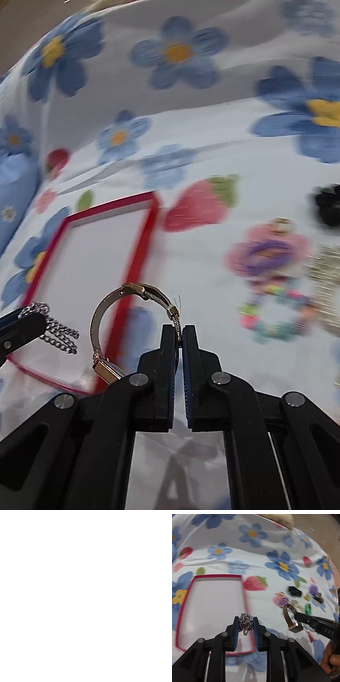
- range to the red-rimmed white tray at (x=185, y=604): 7.2in
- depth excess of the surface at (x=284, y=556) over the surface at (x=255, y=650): 12.8in
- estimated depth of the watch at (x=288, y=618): 5.6in
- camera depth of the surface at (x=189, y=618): 6.9in
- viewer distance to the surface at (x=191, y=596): 8.7in
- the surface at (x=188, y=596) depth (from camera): 8.1in
